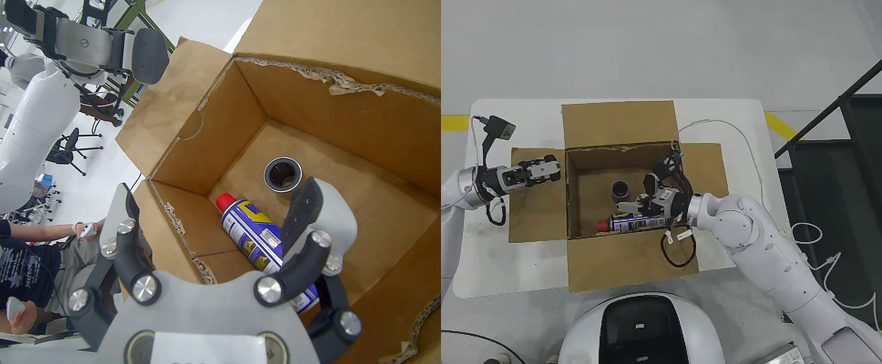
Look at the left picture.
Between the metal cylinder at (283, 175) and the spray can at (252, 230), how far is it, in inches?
About 4.0 in apart.
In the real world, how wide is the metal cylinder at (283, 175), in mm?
roughly 52 mm
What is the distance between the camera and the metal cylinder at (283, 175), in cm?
Close to 25.7 cm.
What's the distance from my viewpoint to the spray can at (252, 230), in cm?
Roughly 23.1 cm.
